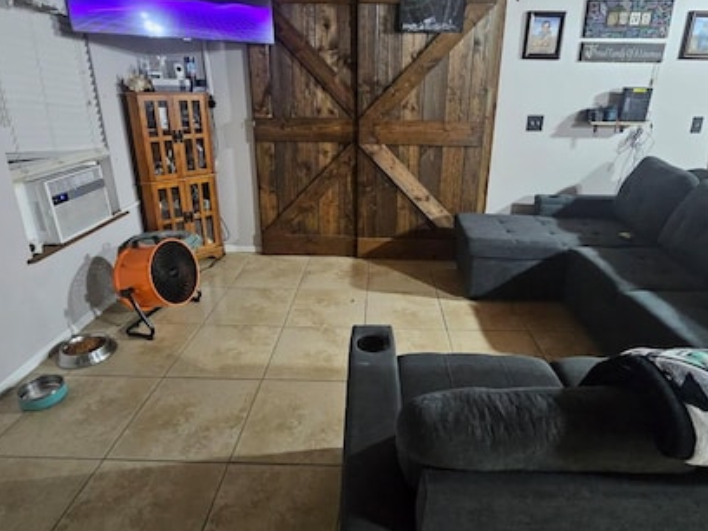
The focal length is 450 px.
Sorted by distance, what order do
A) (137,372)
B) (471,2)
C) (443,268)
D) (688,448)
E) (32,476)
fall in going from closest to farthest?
(688,448) < (32,476) < (137,372) < (471,2) < (443,268)

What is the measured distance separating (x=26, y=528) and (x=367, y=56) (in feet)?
10.1

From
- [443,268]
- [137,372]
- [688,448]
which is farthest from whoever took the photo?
[443,268]

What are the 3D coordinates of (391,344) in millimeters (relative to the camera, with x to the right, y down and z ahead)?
(138, 265, 1575)

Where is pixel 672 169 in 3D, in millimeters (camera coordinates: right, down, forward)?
(2107, -643, 2761)

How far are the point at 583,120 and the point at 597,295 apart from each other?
156cm

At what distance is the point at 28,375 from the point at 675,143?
443cm

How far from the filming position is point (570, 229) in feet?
9.89

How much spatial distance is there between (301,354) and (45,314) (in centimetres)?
136

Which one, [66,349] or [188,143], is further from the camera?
[188,143]

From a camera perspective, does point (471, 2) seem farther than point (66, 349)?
Yes

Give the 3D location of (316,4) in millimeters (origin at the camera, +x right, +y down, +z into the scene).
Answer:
(-259, -1902, 3085)

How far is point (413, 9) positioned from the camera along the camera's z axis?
9.87 ft

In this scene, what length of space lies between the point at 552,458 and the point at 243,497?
3.96 feet

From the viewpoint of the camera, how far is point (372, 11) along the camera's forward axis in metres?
3.06

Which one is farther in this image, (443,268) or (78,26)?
(443,268)

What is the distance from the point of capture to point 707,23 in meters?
2.86

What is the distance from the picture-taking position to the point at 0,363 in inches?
87.9

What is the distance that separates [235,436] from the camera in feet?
6.33

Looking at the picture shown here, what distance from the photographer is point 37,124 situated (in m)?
2.34

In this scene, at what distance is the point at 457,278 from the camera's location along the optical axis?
3.35m

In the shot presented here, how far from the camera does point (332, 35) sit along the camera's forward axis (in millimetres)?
3156

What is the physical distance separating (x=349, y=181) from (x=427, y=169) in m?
0.64
